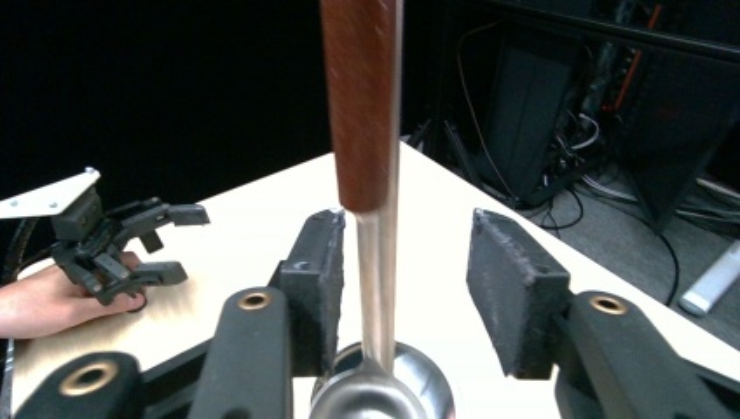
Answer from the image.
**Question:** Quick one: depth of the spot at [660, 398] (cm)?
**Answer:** 5 cm

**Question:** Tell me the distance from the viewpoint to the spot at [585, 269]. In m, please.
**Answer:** 0.46 m

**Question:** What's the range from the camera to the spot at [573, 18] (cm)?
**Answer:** 95 cm

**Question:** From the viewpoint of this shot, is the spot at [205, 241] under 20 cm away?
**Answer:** no

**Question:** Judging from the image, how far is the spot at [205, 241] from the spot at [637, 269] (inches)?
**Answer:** 58 in

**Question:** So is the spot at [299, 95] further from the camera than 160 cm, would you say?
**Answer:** no

